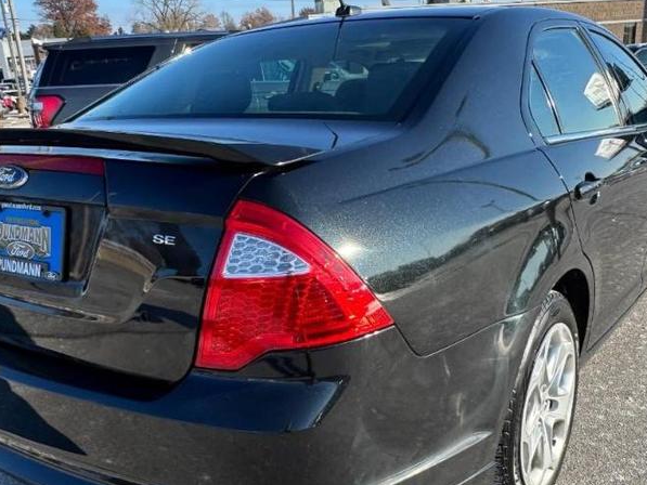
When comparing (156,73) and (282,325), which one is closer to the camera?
(282,325)

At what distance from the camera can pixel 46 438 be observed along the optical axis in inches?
72.4

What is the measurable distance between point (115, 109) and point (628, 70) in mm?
2465

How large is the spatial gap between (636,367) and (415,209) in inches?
90.4

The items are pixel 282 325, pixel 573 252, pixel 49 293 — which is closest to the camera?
pixel 282 325

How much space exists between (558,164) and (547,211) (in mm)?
251

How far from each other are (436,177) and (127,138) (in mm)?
771

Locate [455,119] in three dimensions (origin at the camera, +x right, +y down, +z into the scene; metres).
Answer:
(0.37, -0.34, 2.07)

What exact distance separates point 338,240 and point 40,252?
2.57ft

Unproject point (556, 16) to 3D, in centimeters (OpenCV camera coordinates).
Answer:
(92, -89, 298)

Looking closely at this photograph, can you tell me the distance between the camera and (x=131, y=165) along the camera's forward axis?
1.69 metres

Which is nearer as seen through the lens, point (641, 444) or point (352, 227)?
point (352, 227)

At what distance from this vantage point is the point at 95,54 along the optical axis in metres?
8.08

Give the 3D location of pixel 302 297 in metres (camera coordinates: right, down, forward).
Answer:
(-0.04, 0.12, 1.53)

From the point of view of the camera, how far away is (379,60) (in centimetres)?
250

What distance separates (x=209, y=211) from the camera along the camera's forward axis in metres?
1.57

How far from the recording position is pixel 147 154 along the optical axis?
1699mm

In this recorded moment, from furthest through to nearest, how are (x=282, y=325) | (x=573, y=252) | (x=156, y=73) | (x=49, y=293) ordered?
1. (x=156, y=73)
2. (x=573, y=252)
3. (x=49, y=293)
4. (x=282, y=325)

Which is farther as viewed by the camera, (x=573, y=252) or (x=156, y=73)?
(x=156, y=73)

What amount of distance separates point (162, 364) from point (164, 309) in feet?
0.44

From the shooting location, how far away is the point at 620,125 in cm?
321

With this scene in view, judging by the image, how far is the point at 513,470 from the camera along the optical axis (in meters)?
2.13

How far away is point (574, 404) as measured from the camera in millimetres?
2643
